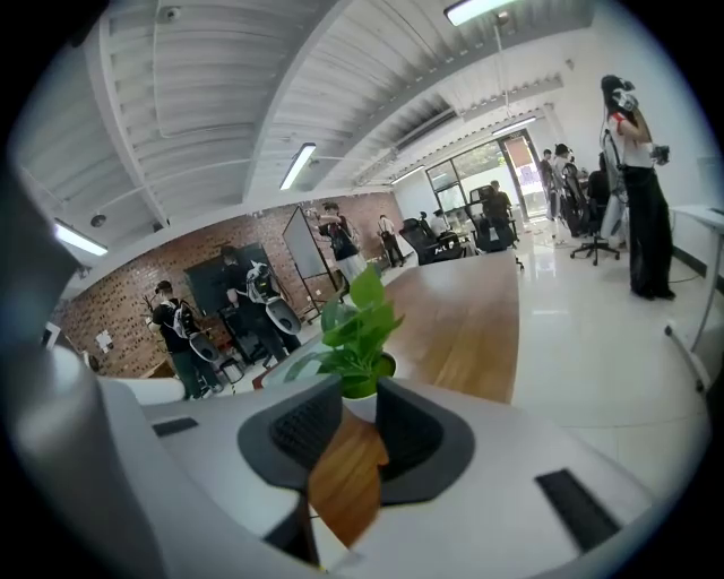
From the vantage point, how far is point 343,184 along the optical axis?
4.476 m

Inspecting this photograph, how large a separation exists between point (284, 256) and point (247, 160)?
189.7 cm

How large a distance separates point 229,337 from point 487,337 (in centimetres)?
321.9

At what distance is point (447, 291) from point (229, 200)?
3.869 meters

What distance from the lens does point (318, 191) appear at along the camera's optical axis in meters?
3.977

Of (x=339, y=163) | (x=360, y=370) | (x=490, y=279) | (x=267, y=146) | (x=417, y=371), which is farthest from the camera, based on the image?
(x=339, y=163)

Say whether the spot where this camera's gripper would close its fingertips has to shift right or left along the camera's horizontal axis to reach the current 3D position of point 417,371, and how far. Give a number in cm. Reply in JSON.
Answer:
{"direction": "right", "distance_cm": 11.5}

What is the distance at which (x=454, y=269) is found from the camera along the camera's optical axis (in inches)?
28.61

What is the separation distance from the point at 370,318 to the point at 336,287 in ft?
6.484

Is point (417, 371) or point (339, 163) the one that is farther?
point (339, 163)

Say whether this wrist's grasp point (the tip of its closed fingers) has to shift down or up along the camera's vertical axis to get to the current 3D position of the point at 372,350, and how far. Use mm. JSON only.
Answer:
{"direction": "down", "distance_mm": 28}

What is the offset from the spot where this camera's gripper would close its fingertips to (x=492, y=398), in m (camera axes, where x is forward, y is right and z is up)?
(0.075, 0.192, -0.101)

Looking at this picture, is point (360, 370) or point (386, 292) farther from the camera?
point (386, 292)

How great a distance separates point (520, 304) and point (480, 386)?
0.270 meters

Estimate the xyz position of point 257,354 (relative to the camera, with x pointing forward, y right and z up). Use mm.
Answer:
(2469, -1704, -1072)

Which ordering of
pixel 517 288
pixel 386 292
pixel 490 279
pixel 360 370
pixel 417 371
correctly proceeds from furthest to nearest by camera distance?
pixel 386 292 > pixel 490 279 > pixel 517 288 > pixel 417 371 > pixel 360 370

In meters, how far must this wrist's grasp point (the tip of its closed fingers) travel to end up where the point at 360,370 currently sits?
0.123

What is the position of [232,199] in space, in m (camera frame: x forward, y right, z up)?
(2.626, -2.480, 1.734)

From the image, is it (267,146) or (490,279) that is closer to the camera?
(490,279)

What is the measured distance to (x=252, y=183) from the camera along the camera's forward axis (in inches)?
105.44

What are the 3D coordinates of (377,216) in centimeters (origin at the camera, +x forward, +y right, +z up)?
(523.0, 51.6, 233.5)

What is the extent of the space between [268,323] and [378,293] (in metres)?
1.831

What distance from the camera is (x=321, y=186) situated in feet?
13.166

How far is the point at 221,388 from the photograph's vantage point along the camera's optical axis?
1.904 meters

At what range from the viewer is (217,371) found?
6.565 feet

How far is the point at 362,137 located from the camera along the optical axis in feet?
8.085

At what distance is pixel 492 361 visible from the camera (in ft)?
0.778
